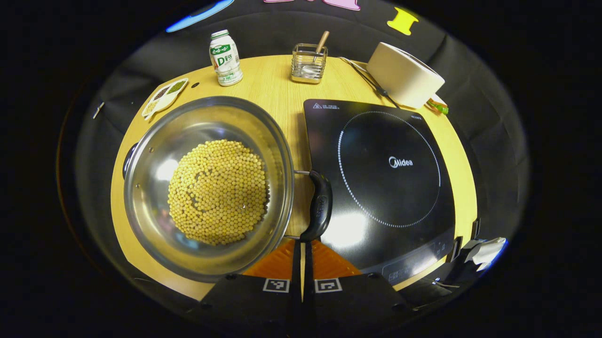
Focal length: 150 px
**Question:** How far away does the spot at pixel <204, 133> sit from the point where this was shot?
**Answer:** 20.2 cm

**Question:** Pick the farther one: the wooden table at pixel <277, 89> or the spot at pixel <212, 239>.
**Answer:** The wooden table at pixel <277, 89>

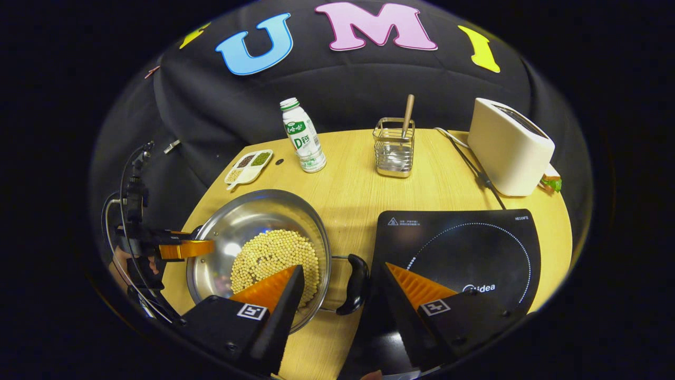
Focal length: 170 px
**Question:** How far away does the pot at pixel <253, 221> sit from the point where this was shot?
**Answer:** 27.4 cm

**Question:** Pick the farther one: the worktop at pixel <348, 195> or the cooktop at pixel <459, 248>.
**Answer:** The worktop

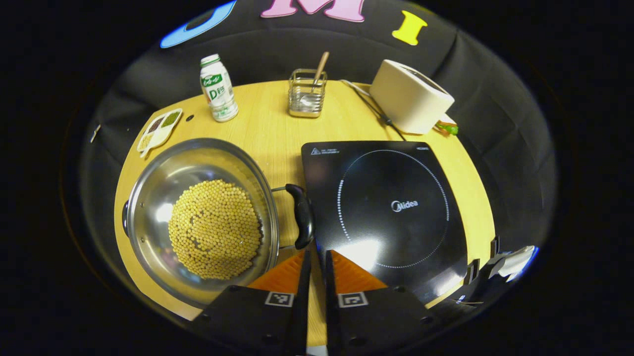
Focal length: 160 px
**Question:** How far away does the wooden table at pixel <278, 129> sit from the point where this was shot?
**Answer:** 30.8 cm

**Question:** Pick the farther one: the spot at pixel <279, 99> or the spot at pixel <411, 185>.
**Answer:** The spot at pixel <279, 99>

